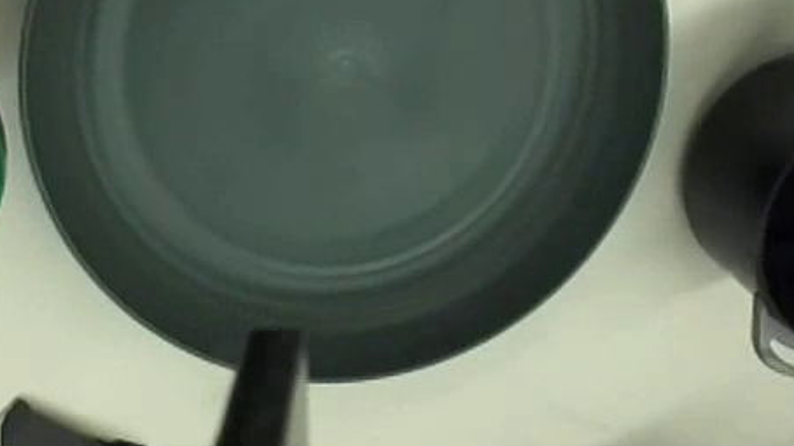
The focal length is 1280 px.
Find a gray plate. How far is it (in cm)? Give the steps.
Position in the image: (343, 53)
Opposite edges: (32, 9), (658, 108)
Size in pixels = √((658 − 32)² + (108 − 9)²) = 634 px
Actual size ≈ 25.1 cm
Distance from the camera = focal length × actual size ÷ size in pixels = 1280 × 25.1 ÷ 634 = 50.7 cm
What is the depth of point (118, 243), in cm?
50.8
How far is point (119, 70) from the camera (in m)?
0.494
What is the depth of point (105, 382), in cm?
54.5
